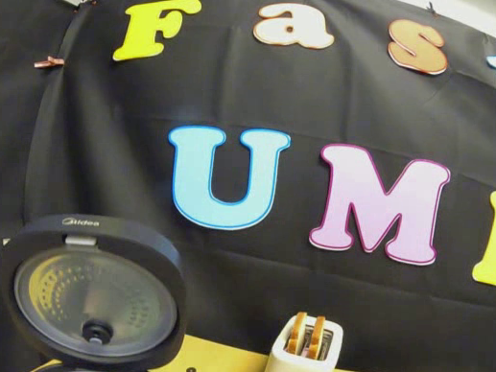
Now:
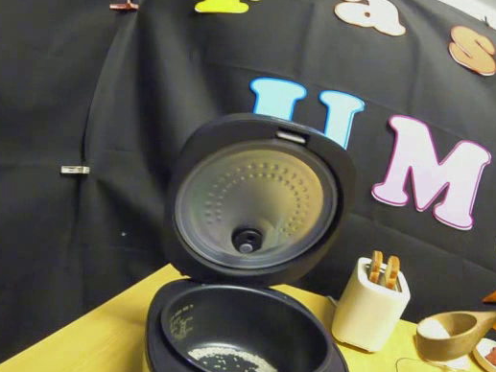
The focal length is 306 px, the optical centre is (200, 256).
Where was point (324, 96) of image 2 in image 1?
[246, 137]
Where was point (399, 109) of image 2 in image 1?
[332, 137]
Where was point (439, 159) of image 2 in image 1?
[386, 188]
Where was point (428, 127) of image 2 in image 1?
[369, 152]
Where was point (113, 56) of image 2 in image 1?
[43, 120]
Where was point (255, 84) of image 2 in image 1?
[173, 135]
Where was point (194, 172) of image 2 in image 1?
[17, 277]
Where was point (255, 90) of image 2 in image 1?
[174, 142]
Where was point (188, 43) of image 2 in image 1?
[109, 97]
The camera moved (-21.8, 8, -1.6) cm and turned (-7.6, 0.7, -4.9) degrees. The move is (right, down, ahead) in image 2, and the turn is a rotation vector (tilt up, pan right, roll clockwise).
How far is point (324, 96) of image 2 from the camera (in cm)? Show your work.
Match in image 1: (246, 137)
Lens distortion: too large to triangulate
Depth ≈ 74.0 cm
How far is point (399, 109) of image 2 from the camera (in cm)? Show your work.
Match in image 1: (332, 137)
Lens distortion: too large to triangulate
Depth ≈ 66.9 cm
